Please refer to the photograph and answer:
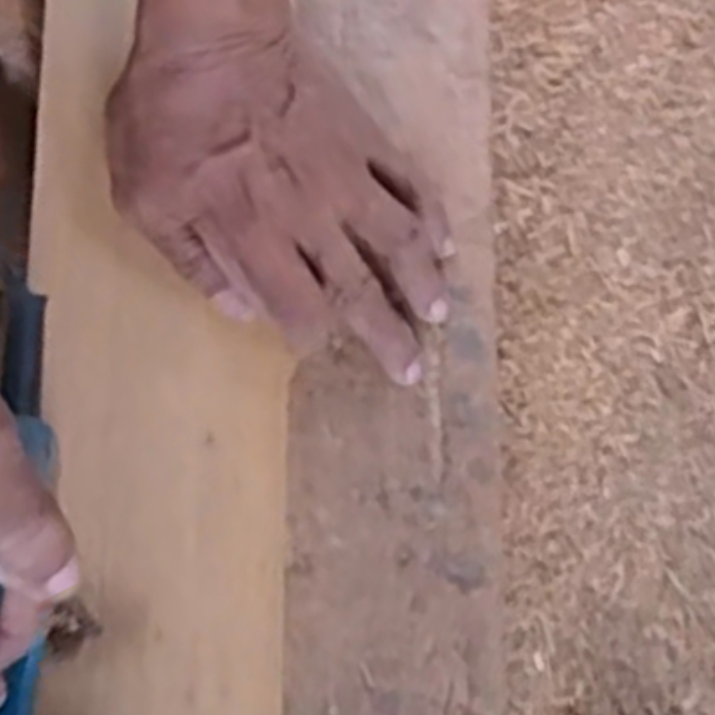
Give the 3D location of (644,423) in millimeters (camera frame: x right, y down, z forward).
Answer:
(164, 37, 714)

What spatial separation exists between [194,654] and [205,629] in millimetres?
10

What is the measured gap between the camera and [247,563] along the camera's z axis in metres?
0.506

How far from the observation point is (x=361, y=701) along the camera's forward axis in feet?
1.744

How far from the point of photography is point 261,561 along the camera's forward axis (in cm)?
50.6

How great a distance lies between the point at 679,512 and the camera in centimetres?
70.1

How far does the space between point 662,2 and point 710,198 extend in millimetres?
134

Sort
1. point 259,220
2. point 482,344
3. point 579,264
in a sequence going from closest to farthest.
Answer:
point 259,220, point 482,344, point 579,264

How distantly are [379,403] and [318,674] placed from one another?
115mm

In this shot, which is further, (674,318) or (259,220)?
(674,318)

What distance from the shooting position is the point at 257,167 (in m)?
0.488

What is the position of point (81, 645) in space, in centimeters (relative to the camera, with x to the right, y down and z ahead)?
(-10.4, 10.9, 49.6)

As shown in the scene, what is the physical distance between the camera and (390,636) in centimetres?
53.5

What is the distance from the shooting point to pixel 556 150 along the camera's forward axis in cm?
73.9

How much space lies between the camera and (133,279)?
517 millimetres

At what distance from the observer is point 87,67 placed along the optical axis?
52.9 cm

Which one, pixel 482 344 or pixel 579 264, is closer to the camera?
pixel 482 344

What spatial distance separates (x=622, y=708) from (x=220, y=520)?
287mm

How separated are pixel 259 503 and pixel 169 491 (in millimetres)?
36

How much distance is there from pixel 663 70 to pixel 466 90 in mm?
240

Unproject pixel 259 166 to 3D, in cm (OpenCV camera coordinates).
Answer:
(-3.8, -7.4, 48.9)

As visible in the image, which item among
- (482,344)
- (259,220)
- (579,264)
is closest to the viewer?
(259,220)
